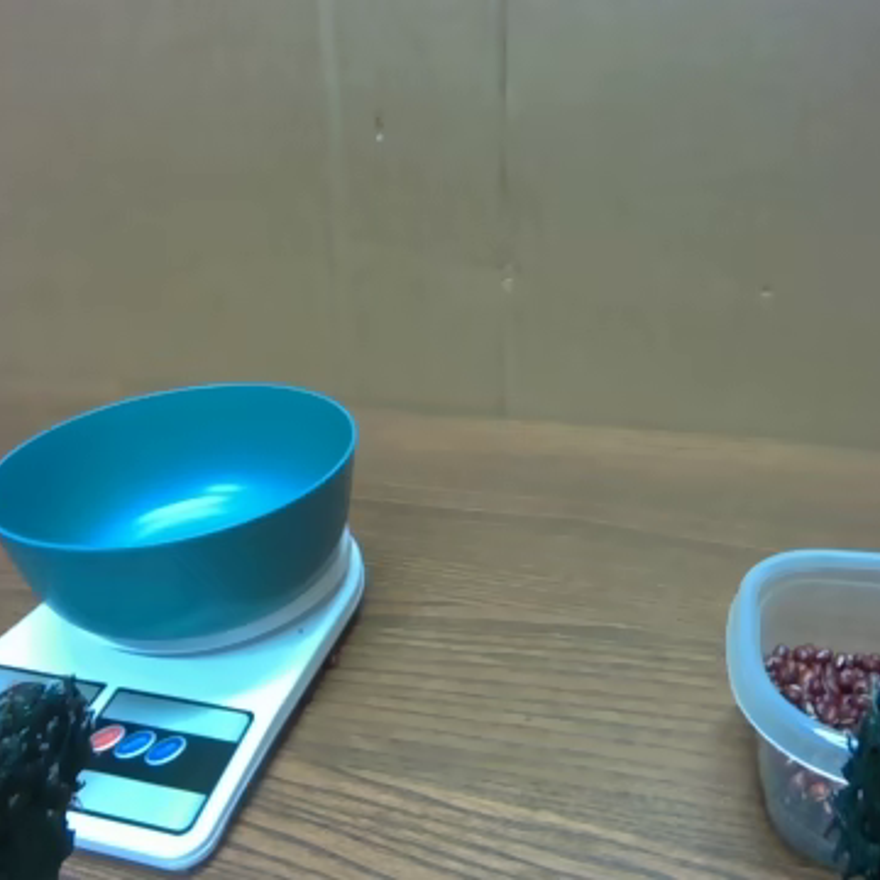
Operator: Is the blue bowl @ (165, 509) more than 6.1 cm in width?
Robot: Yep
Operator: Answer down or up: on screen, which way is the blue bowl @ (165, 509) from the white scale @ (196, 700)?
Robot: up
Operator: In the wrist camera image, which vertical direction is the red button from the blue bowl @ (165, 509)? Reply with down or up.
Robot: down
